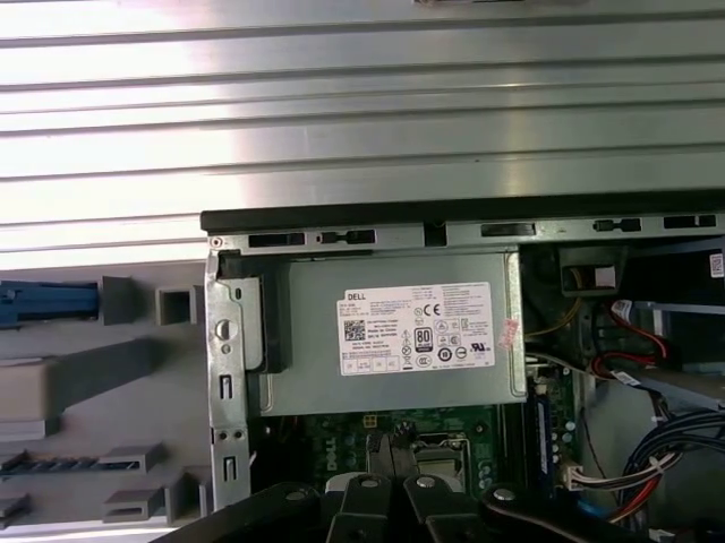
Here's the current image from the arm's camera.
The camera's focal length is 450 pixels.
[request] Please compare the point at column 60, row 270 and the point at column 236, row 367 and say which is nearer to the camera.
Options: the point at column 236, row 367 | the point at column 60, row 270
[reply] the point at column 236, row 367
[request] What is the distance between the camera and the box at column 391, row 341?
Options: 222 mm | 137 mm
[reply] 222 mm
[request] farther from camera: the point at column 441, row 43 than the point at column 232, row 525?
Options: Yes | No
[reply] Yes
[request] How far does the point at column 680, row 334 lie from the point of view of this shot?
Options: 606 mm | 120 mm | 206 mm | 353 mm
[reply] 353 mm
